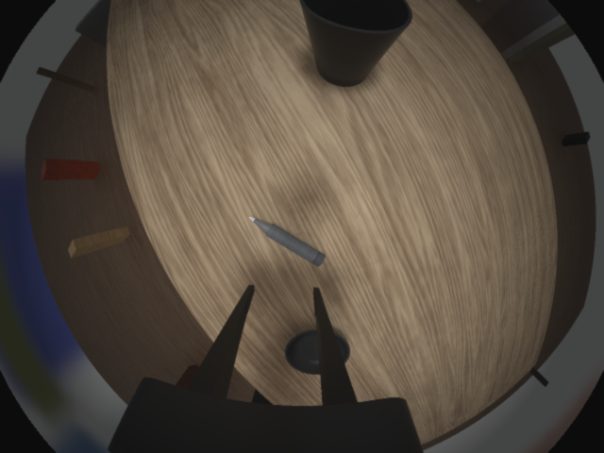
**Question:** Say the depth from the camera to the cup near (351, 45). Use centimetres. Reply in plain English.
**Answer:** The cup near (351, 45) appears at a camera distance of 11.2 cm.

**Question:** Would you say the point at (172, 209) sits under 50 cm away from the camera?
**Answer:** Yes

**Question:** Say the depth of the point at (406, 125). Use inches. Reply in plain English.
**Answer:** In camera coordinates, the point at (406, 125) has a depth of 7.9 in.

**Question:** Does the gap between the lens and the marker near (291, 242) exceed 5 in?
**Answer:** Yes

